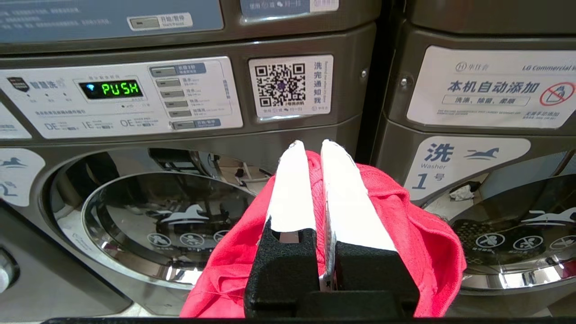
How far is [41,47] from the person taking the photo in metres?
0.311

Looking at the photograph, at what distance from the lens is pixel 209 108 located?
0.378m

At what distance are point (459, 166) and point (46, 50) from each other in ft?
1.809

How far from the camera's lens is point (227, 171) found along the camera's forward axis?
0.486m

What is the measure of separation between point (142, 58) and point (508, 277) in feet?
2.939

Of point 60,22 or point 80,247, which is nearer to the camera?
point 60,22

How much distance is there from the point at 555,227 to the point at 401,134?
43.5 centimetres

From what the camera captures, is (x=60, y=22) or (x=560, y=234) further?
(x=560, y=234)

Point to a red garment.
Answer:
[418,238]

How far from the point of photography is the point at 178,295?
2.818ft

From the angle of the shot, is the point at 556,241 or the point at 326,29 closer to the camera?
the point at 326,29

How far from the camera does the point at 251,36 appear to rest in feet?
1.036

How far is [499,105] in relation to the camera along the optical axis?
0.361 m

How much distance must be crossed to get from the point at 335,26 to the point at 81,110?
1.077 ft

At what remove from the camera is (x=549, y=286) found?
0.707 m

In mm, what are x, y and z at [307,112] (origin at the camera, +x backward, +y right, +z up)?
(-397, 24, 66)

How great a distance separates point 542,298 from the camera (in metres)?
0.846

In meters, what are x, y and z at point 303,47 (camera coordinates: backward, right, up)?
(-0.330, 0.016, 0.128)
